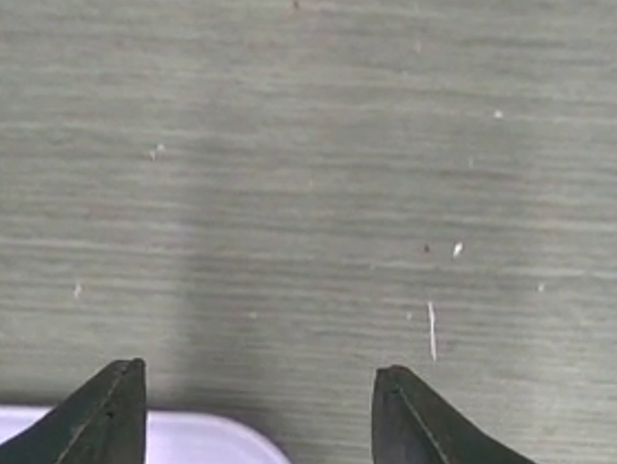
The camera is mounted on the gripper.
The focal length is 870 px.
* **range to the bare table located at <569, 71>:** 261mm
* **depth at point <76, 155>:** 260mm
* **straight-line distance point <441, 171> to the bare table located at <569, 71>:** 48mm
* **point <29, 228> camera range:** 258mm
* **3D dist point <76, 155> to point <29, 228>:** 26mm
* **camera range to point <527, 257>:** 255mm
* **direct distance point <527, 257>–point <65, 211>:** 137mm
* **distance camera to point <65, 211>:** 259mm
